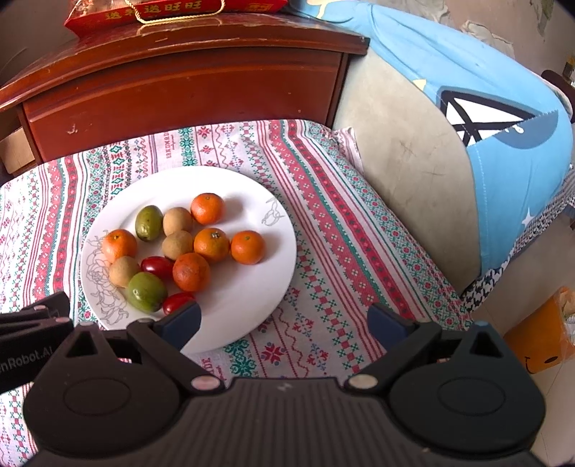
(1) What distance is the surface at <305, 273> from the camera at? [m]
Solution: 0.242
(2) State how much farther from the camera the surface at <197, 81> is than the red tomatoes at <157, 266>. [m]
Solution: 0.066
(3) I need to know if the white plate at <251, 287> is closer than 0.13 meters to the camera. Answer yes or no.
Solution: No
